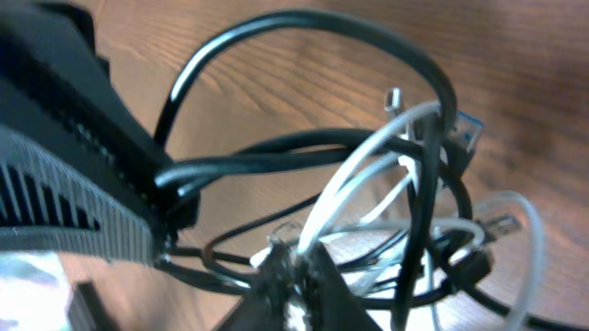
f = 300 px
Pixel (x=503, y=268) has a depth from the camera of 0.179 m.
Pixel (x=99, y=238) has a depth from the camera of 0.072 m.
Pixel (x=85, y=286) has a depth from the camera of 0.501 m.
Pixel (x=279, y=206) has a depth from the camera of 0.288 m.
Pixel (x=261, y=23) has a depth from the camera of 0.086 m.
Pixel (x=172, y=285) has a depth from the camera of 0.374 m.
